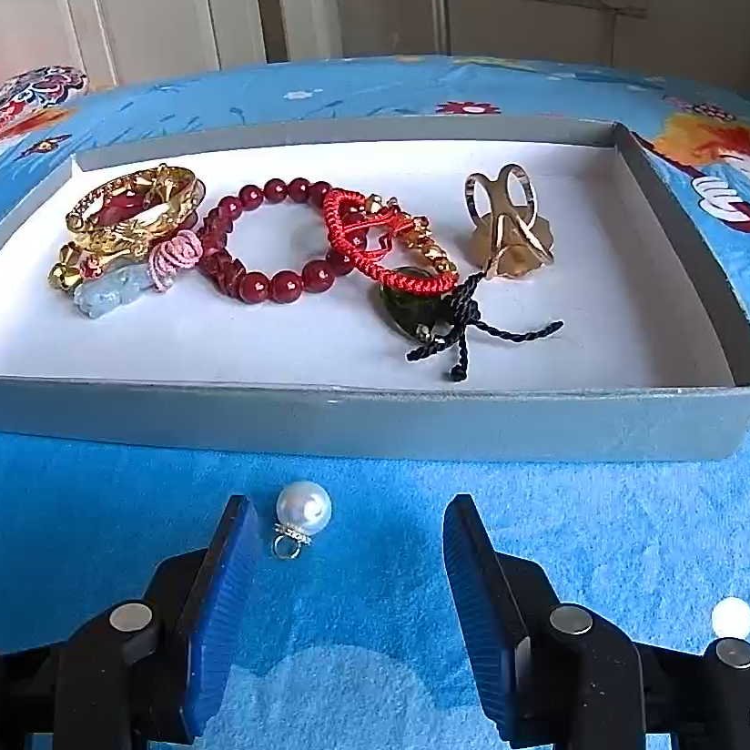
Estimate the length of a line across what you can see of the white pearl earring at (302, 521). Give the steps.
True span ≈ 1.9 cm
Endpoints: (299, 553), (306, 480)
Span in the image = sqrt((306 - 299)^2 + (553 - 480)^2) = 73 px
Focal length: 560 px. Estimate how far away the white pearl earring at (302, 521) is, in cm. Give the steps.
Distance from the camera = focal length * true span / span in the image = 560 * 1.9 / 73 = 14.6 cm
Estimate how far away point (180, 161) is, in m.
0.270
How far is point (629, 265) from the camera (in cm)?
19.8
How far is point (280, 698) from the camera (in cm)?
11.1
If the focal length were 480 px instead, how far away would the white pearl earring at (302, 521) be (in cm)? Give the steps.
Distance from the camera = focal length * true span / span in the image = 480 * 1.9 / 73 = 12.5 cm
